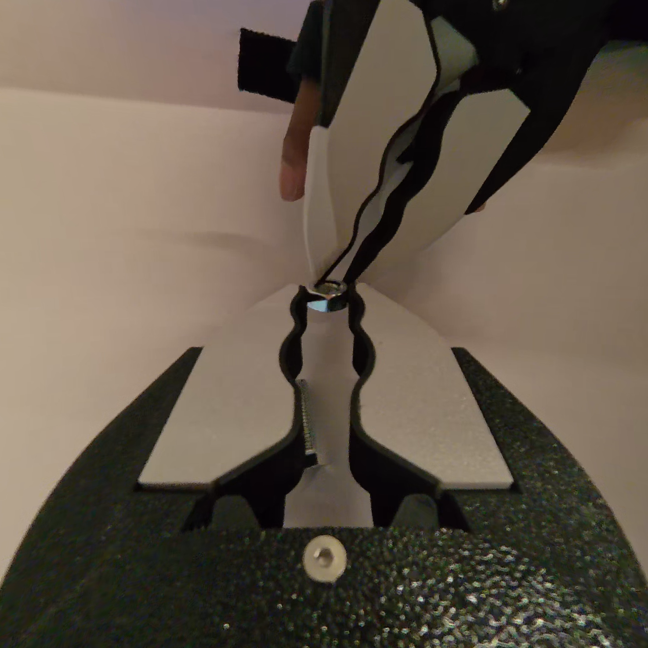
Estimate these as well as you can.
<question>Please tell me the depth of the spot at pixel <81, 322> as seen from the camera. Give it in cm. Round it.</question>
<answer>Its depth is about 18cm.</answer>
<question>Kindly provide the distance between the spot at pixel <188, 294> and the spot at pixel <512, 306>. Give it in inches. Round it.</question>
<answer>I'd say 6in.</answer>
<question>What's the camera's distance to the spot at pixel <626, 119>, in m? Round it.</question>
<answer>0.19m, roughly.</answer>
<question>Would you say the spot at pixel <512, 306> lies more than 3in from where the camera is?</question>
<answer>yes</answer>
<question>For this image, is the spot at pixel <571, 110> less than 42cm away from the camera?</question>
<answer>yes</answer>
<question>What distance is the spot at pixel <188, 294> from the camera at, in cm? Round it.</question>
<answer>I'd estimate 18cm.</answer>
